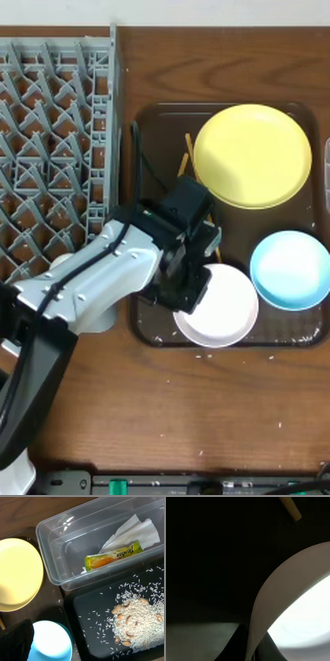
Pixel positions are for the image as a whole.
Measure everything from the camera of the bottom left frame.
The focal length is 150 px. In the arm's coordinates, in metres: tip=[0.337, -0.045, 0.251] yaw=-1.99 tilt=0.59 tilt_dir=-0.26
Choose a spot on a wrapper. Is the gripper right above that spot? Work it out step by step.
Wrapper: pixel (115, 556)
Spot straight below the gripper: (116, 610)
Error right in the picture ≈ -0.002 m
Error up in the picture ≈ 0.120 m
Picture right, in the arm's axes = (cos(yaw), sin(yaw)) = (cos(-1.99), sin(-1.99)) = (-0.407, -0.913)
Picture up, in the arm's axes = (-sin(yaw), cos(yaw)) = (0.913, -0.407)
Move = error right × picture right + error up × picture up = -0.002 × (-0.407, -0.913) + 0.120 × (0.913, -0.407) = (0.110, -0.047) m
Target = tip + move = (0.337, -0.045) + (0.110, -0.047) = (0.447, -0.092) m
Distance to move = √(0.110² + (-0.047)²) = 0.120 m
Lined up (within 0.02 m)? 0.120 ≥ 0.02, so no
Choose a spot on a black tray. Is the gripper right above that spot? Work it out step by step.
Black tray: pixel (92, 606)
Spot straight below the gripper: (116, 610)
Error right in the picture ≈ -0.057 m
Error up in the picture ≈ 0.008 m
Picture right, in the arm's axes = (cos(yaw), sin(yaw)) = (cos(-1.99), sin(-1.99)) = (-0.407, -0.913)
Picture up, in the arm's axes = (-sin(yaw), cos(yaw)) = (0.913, -0.407)
Move = error right × picture right + error up × picture up = -0.057 × (-0.407, -0.913) + 0.008 × (0.913, -0.407) = (0.031, 0.049) m
Target = tip + move = (0.337, -0.045) + (0.031, 0.049) = (0.368, 0.004) m
Distance to move = √(0.031² + 0.049²) = 0.058 m
Lined up (within 0.02 m)? 0.058 ≥ 0.02, so no
